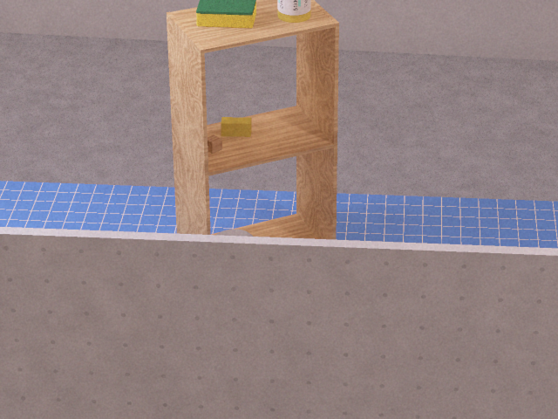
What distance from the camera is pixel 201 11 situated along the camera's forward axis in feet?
9.533

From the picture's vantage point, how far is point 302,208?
10.810ft

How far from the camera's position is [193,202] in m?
3.077

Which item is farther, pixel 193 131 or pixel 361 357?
pixel 193 131

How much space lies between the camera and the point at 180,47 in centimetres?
294.1

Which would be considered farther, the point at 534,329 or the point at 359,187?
the point at 359,187

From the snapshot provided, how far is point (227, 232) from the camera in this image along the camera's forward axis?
10.514 ft

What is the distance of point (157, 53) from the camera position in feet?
18.167

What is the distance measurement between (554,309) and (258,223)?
954 mm

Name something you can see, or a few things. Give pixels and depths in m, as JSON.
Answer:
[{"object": "sponge", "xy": [226, 13], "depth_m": 2.903}]

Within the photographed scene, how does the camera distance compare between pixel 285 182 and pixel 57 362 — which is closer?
pixel 57 362

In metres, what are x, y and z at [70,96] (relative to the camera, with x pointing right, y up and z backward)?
(-0.685, 0.370, -5.272)

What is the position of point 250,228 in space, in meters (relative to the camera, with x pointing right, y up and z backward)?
(-0.058, -0.038, -3.283)

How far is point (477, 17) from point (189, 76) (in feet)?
8.724

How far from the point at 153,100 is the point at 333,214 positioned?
218.9 centimetres

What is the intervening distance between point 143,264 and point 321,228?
783mm

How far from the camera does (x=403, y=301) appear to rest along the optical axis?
2494 millimetres

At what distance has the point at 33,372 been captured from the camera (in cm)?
262.8
